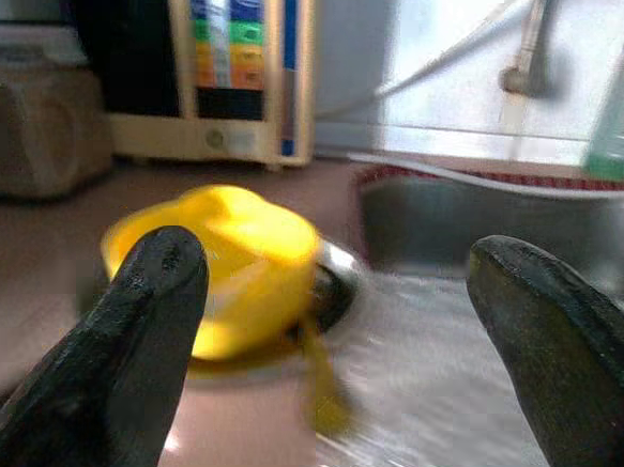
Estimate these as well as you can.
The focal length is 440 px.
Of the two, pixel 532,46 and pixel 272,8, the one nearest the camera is pixel 272,8.
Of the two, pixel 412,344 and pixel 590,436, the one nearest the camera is pixel 590,436.
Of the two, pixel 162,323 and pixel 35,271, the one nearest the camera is pixel 162,323.
